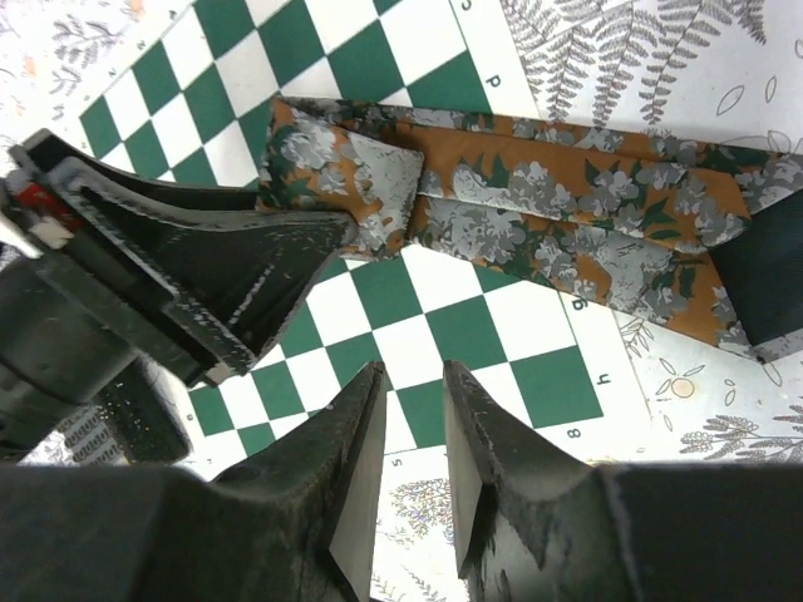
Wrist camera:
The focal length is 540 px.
depth reading for the chessboard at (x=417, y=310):
11.7 inches
